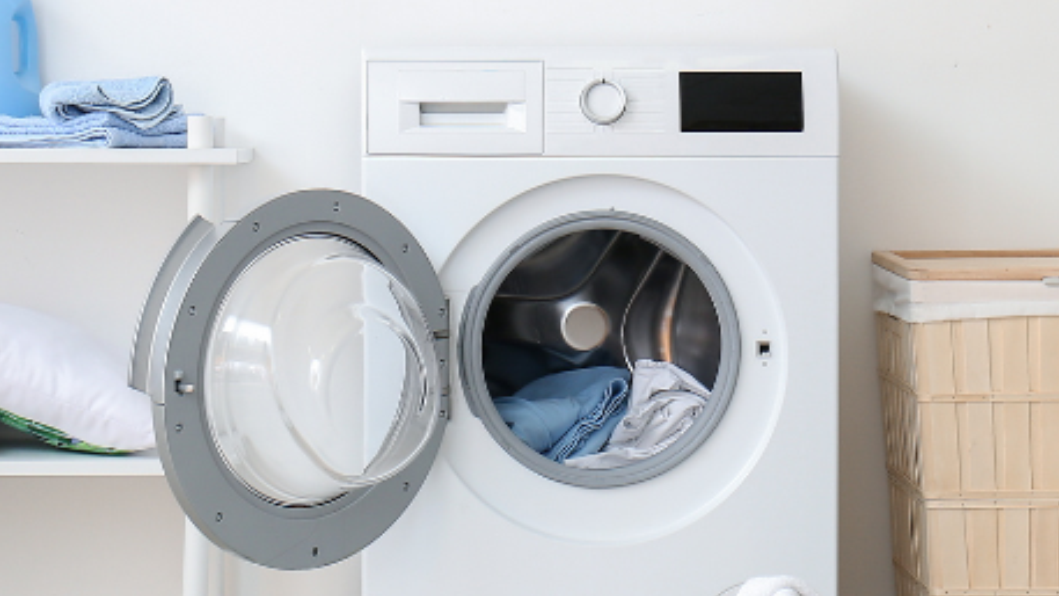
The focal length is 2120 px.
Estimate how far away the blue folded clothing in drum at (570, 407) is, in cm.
265.8
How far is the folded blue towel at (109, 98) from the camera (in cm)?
269.1
